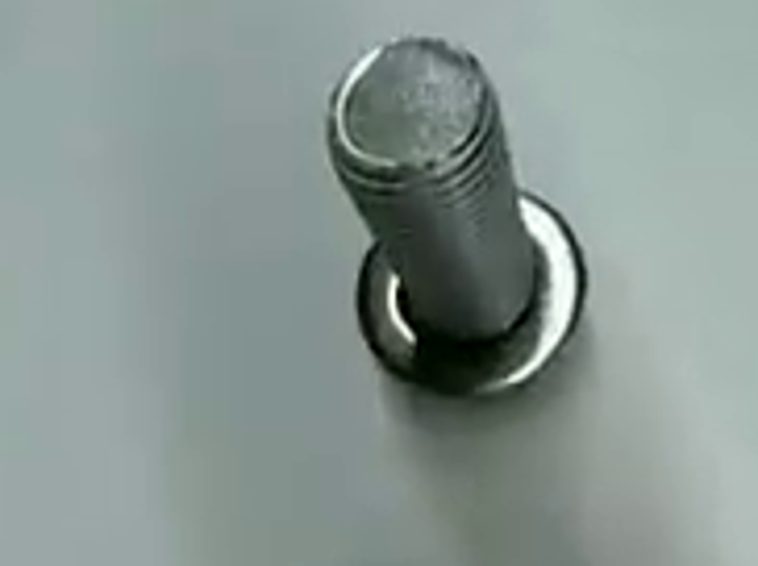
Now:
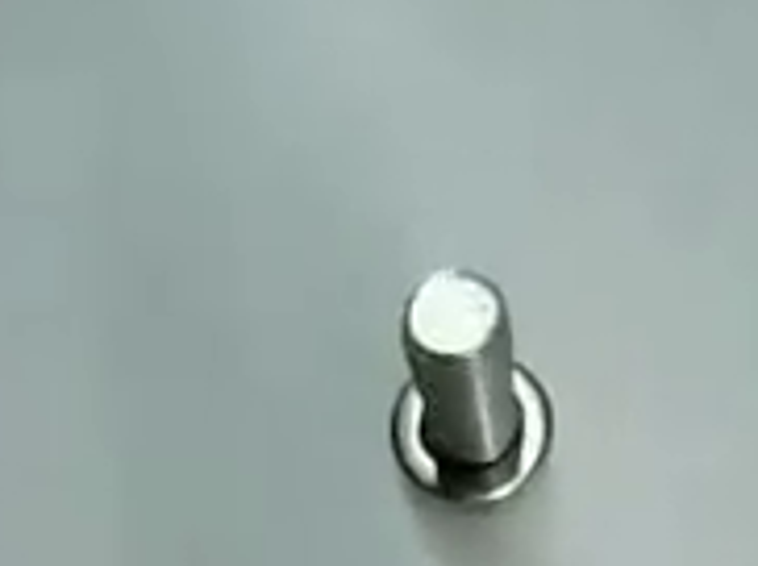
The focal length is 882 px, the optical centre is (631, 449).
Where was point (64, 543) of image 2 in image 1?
out of view
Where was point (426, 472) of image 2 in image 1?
[404, 351]
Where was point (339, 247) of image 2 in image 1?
[334, 64]
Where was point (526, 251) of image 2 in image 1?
[574, 69]
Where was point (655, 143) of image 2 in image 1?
out of view
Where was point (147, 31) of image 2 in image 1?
out of view
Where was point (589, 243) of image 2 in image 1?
[658, 62]
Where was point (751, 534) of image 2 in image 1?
out of view
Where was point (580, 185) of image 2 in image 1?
out of view
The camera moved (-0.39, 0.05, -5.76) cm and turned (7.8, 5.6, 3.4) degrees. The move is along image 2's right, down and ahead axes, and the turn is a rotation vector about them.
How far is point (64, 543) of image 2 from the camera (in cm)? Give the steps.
In image 1: out of view, so can't triangulate
Depth by eye ~ 19.0 cm
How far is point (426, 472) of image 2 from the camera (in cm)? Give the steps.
In image 1: (404, 351)
Lens distortion: small
Corrected for the turn = (404, 351) rotated by (-7.8, -5.6, -3.4) degrees = (309, 487)
Shift in x = 309 - 426 = -117 px
Pixels from centre = 309 - 631 = -322 px
Depth = (focal length * move right - pixels from centre * move ahead) / shift = (882 * (-0.39) - (-322) * (-5.76)) / (-117) = (-343.98 - 1854.72) / (-117) = -2198.7 / (-117) = 18.8 cm
